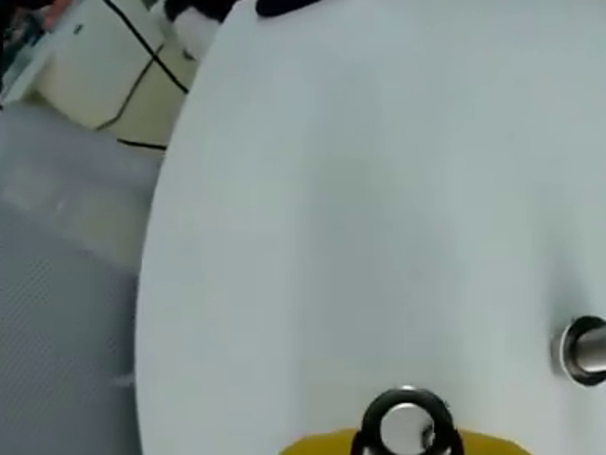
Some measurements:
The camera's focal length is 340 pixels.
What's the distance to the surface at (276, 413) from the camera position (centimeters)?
15.1 cm.
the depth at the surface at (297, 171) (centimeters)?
20.8 cm.
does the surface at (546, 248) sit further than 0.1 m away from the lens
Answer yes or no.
Yes.
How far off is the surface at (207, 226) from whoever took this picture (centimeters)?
21.4 cm.
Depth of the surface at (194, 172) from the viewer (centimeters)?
24.0 cm.
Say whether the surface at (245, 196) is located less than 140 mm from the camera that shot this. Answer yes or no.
No.
